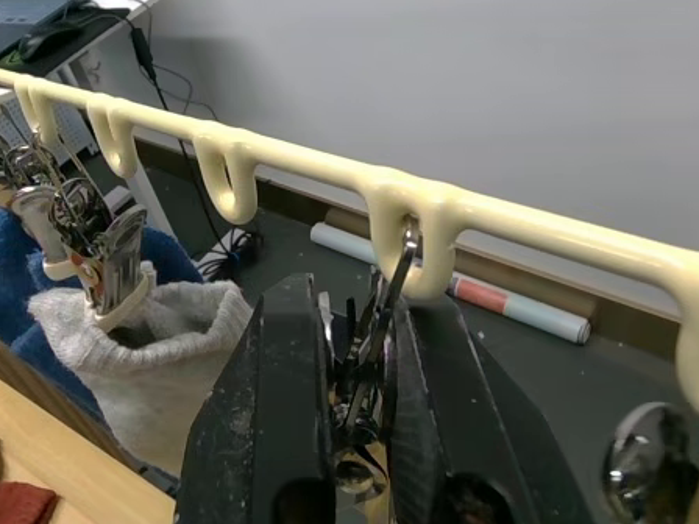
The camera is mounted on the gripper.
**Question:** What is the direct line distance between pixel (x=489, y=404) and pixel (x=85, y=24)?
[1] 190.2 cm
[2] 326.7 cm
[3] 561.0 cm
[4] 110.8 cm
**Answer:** 4

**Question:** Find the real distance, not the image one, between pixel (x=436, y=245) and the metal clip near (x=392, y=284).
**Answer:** 0.8 cm.

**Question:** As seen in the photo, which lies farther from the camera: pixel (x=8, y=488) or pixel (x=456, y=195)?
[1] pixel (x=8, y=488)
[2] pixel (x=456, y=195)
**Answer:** 1

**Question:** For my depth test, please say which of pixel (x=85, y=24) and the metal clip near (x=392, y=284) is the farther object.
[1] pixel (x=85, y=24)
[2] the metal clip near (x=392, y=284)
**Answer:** 1

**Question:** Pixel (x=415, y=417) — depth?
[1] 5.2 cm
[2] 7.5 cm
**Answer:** 2

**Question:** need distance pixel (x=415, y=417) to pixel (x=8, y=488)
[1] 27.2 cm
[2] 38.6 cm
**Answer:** 2

